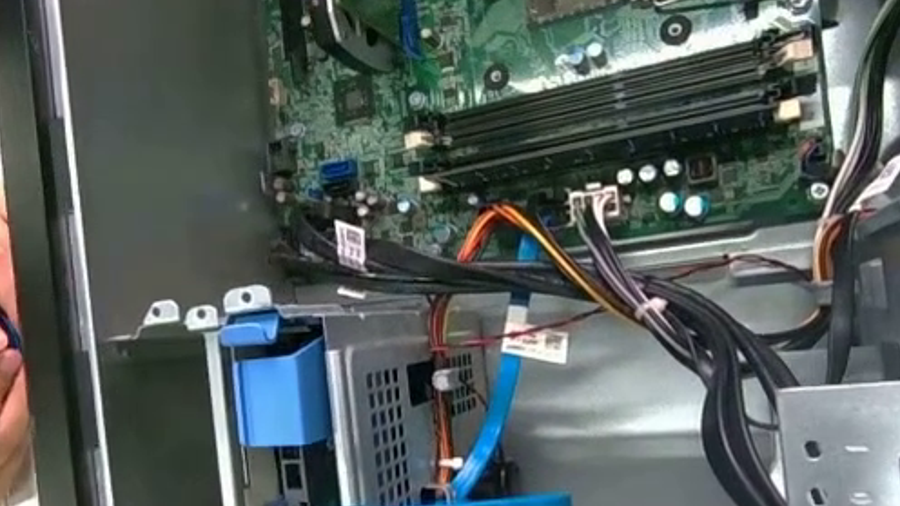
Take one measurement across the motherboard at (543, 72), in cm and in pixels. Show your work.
Physical span ≈ 24.8 cm
Endpoints: (269, 72), (822, 72)
Apparent span = 822 - 269 = 553 px
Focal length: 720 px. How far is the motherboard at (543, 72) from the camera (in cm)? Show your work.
Depth = focal length · physical span / apparent span = 720 · 24.8 / 553 = 32.3 cm
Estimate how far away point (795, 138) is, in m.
0.270
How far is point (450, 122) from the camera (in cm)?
32.4
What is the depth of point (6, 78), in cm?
23.2
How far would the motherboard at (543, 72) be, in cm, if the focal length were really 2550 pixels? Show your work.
Depth = focal length · physical span / apparent span = 2550 · 24.8 / 553 = 114.4 cm
